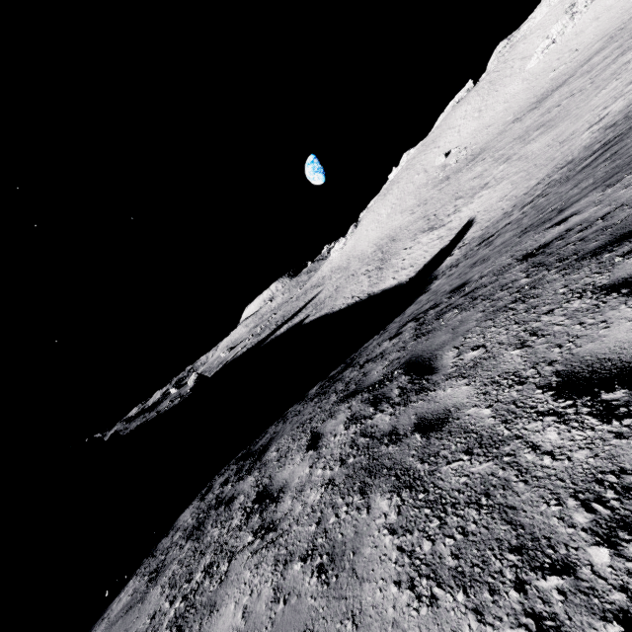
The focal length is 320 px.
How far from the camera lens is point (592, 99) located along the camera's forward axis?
981 inches

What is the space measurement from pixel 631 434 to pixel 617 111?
24080 millimetres

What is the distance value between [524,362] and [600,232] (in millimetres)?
2482

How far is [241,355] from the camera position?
77.2 metres

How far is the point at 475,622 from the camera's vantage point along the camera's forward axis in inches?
54.7

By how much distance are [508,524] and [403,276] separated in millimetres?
34873

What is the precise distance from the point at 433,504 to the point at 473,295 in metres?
4.48

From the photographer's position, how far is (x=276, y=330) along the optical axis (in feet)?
250

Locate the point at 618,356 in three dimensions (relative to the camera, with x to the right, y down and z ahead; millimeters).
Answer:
(1940, 263, 2025)

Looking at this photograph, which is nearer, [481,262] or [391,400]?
[391,400]

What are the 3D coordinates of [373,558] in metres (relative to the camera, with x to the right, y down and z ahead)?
(0.38, 1.59, 2.08)

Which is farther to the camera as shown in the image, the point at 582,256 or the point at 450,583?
the point at 582,256

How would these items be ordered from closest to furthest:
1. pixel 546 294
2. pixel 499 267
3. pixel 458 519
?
pixel 458 519
pixel 546 294
pixel 499 267

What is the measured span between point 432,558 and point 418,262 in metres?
35.4

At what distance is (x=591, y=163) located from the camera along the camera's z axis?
33.5 feet

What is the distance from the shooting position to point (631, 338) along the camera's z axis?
207 cm

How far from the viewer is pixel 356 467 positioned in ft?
10.5

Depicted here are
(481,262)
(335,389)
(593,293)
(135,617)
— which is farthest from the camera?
(481,262)

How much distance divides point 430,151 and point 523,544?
8058 centimetres

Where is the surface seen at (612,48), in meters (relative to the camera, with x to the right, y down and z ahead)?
(30.17, -27.16, 32.12)

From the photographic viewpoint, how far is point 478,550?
1.65 m

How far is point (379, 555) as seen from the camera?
2.06 m

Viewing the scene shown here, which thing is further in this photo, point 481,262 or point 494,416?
point 481,262
